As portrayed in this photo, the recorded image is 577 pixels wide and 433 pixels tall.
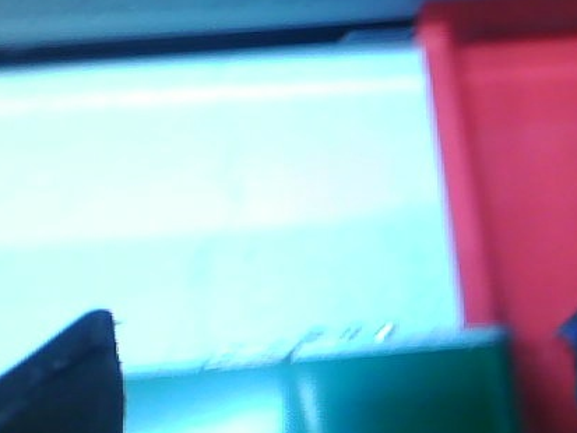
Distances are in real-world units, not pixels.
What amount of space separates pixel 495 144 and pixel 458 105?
3.1cm

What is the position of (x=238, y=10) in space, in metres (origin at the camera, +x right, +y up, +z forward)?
(-0.024, 0.096, 0.320)

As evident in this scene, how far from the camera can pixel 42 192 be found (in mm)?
363

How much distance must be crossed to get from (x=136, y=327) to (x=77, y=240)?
55 mm

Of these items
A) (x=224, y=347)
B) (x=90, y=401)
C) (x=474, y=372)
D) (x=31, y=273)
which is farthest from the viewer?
(x=31, y=273)

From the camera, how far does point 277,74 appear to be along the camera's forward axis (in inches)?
14.62

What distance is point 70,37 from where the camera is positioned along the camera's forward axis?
0.351m

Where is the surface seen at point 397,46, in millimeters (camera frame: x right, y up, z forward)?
(59, 93, 367)

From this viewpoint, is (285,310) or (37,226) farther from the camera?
(37,226)

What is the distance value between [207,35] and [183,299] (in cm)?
14.7

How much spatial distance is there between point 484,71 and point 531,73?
25 millimetres

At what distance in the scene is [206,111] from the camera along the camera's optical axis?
369 mm

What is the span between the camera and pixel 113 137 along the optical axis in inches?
14.55

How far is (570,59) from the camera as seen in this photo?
1.147 ft

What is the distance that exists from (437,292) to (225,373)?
0.115 meters

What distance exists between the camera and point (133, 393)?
0.258 meters

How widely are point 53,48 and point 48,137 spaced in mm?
56

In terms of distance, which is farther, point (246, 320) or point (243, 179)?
point (243, 179)

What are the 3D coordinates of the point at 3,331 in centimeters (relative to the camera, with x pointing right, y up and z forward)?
(-13.2, -5.3, 34.1)

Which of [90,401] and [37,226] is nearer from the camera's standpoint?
[90,401]

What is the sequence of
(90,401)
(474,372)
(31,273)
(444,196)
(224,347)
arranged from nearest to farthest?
(90,401) < (474,372) < (444,196) < (224,347) < (31,273)

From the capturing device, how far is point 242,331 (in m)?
0.327

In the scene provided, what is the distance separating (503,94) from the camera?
0.348m
